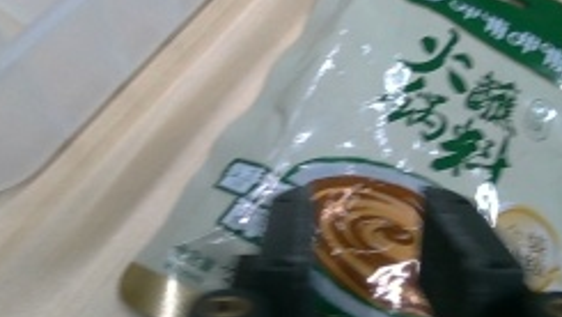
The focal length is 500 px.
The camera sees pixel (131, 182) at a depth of 0.155 m.
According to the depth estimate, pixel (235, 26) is 0.187 m from the camera.
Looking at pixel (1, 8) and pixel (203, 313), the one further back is pixel (1, 8).
